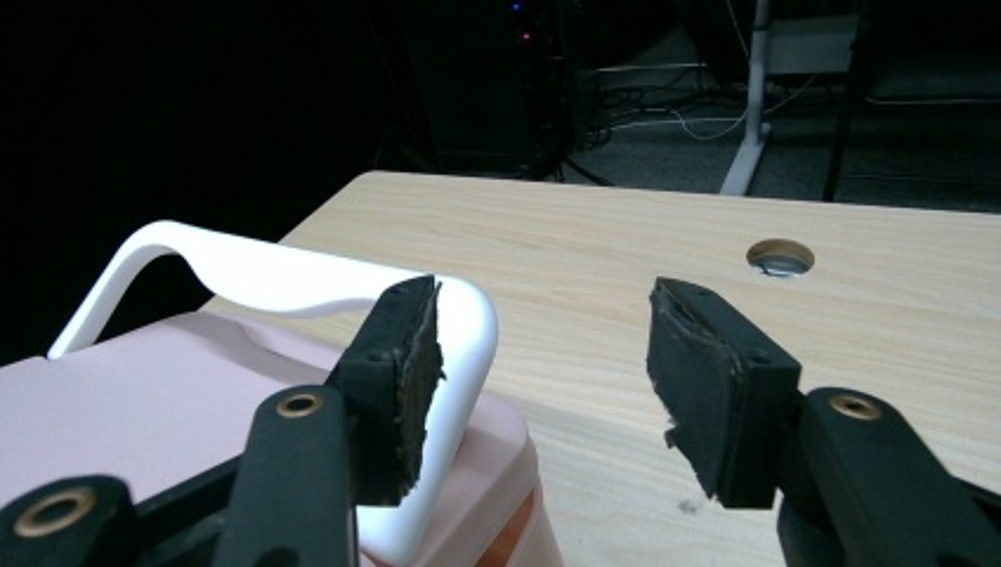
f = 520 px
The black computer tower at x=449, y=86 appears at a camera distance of 1.557 m.
